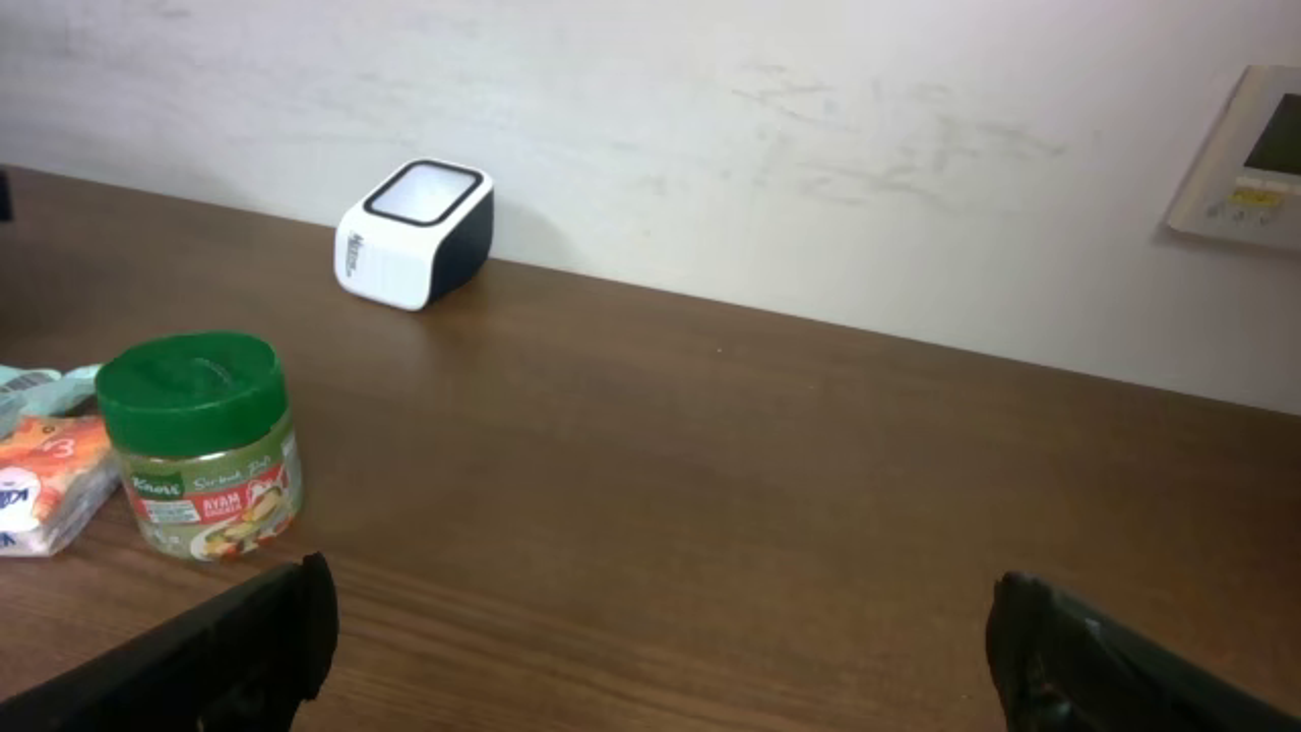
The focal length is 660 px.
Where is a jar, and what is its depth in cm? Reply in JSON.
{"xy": [192, 387], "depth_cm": 26.7}
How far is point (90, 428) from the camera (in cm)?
32.0
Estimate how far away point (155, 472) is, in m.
0.264
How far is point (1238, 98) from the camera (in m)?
0.490
